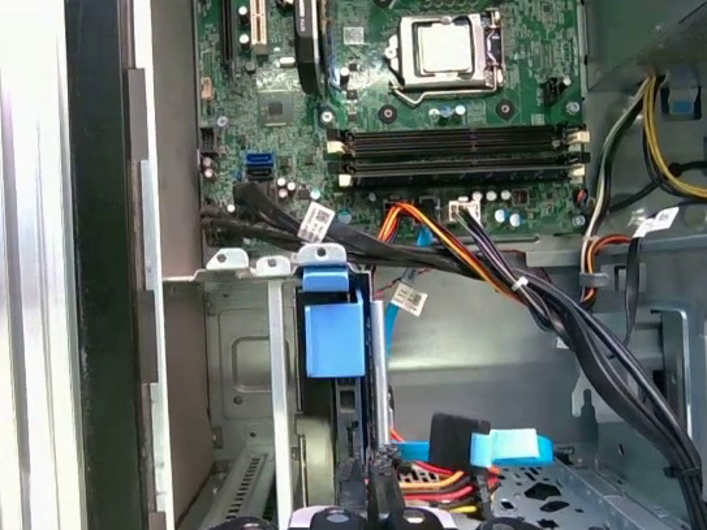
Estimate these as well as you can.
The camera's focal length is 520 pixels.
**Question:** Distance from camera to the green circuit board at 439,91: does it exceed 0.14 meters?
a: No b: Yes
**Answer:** b

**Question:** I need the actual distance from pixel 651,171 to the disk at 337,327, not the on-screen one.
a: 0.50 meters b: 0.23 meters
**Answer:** b

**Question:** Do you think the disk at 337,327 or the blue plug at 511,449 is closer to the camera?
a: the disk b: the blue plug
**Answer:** b

